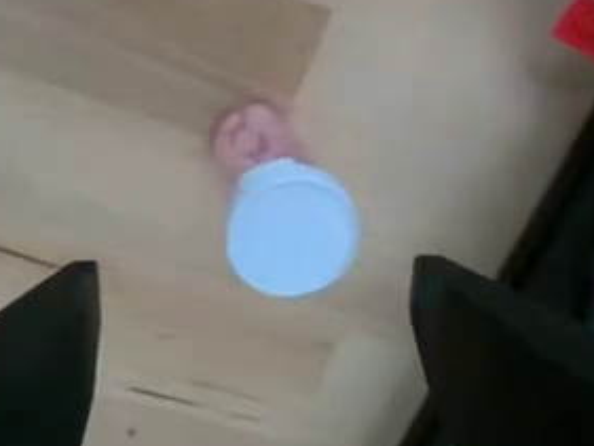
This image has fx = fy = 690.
[INFO] the white cap observed depth: 13.6 cm
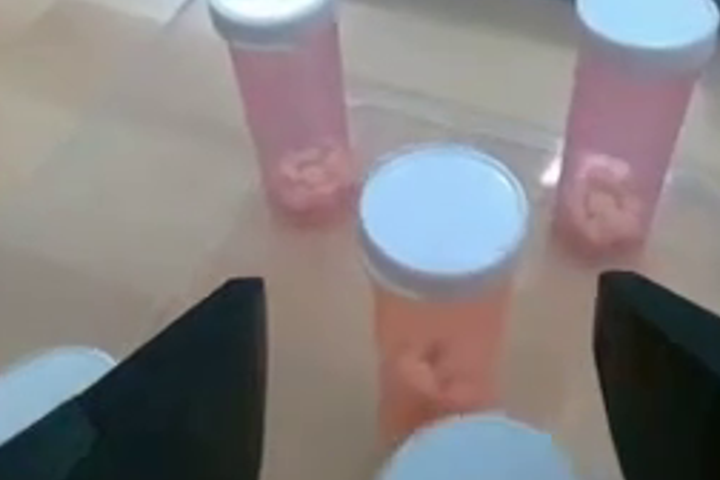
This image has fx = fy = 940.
[INFO] the white cap @ column 441, row 210 observed depth: 14.8 cm
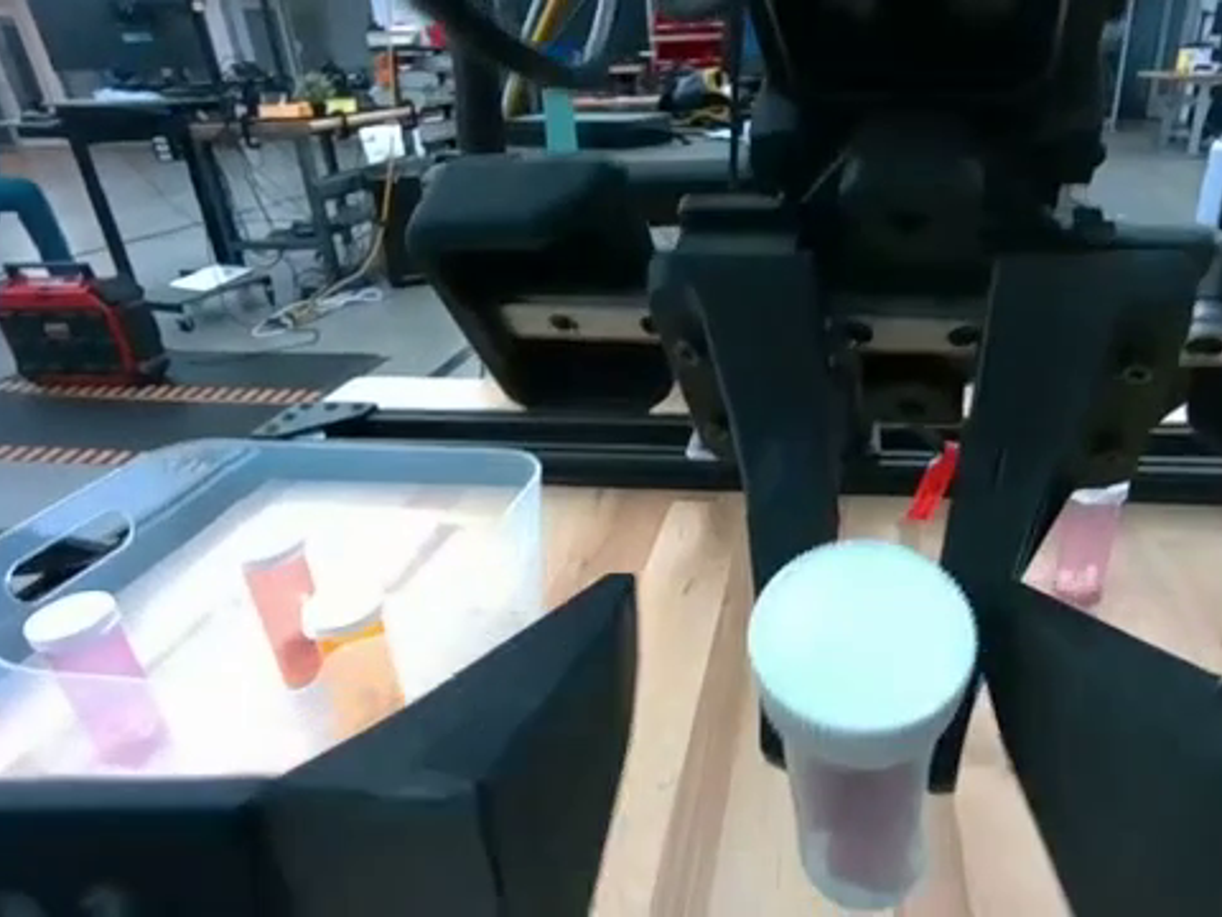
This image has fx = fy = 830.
[INFO] the white cap @ column 864, row 640 observed depth: 9.4 cm
